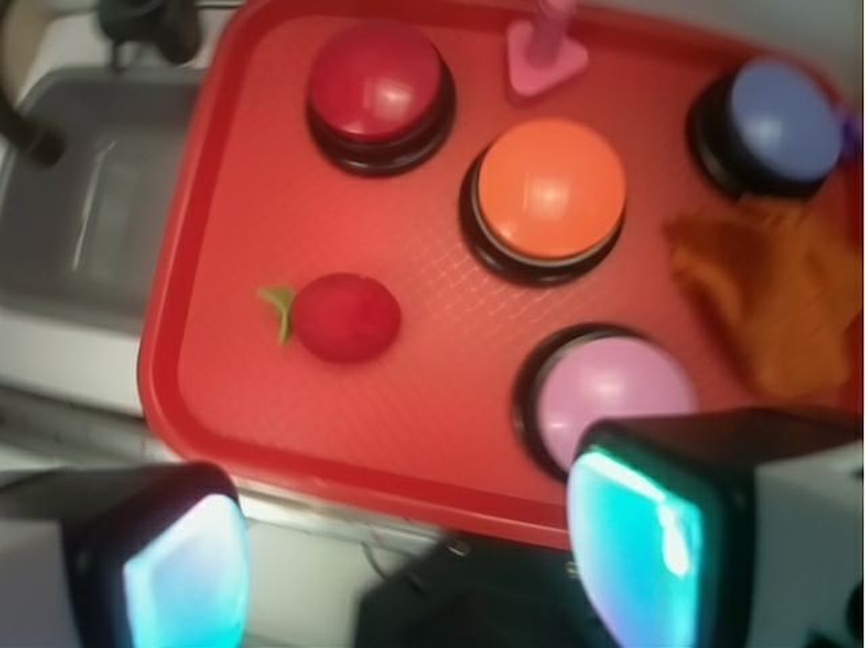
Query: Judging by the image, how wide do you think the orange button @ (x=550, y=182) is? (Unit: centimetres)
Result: About 7.2 centimetres, judging by the image.
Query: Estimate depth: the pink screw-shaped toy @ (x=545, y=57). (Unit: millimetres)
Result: Its depth is about 235 millimetres.
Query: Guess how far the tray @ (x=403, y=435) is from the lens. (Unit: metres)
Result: Approximately 0.244 metres.
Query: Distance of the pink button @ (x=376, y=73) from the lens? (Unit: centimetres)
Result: Roughly 23.0 centimetres.
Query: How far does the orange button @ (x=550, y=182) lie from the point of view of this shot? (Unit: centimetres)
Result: It's about 21.5 centimetres away.
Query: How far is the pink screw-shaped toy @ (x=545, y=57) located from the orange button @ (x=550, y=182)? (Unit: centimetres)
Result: Roughly 7.9 centimetres.
